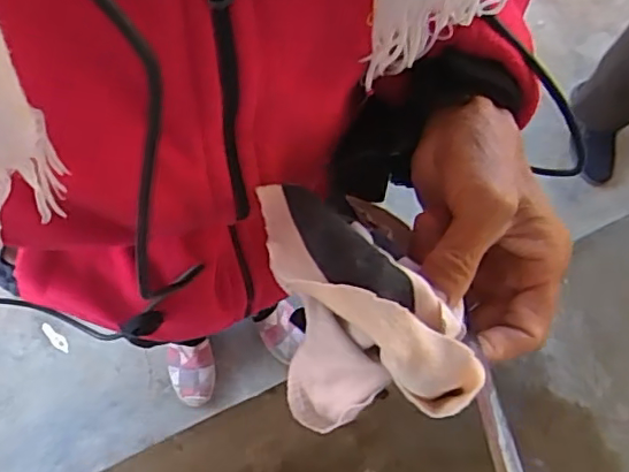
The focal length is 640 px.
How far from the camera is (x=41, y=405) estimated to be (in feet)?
4.07

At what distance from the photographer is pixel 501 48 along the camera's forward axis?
11.87 inches

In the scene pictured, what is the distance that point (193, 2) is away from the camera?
0.21m

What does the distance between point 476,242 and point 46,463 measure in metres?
1.19

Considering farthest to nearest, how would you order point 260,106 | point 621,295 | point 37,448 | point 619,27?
point 619,27
point 37,448
point 621,295
point 260,106

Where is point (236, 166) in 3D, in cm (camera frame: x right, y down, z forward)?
(-3.7, -3.3, 30.2)

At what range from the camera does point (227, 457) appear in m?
0.37

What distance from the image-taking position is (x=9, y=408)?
4.078 feet

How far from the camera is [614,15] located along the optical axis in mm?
1371

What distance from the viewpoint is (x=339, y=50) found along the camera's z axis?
0.27 metres

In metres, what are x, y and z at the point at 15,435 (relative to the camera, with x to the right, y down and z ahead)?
(-0.589, 0.393, 1.230)

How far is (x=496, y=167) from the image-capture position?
0.28 meters

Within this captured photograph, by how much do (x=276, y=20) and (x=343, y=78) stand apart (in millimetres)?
64

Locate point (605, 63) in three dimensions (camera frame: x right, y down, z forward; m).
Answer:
(0.500, -0.297, 1.141)

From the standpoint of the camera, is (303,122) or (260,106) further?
(303,122)

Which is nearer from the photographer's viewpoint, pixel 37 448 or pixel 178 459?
pixel 178 459

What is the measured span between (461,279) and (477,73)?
0.326ft

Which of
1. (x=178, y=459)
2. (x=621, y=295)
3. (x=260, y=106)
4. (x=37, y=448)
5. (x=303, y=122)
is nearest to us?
(x=260, y=106)

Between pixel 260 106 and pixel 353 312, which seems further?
pixel 260 106

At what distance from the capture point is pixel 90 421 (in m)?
1.23

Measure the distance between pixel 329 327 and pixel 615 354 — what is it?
22.5 centimetres

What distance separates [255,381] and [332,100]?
1056mm

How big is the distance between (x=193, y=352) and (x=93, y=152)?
3.396ft
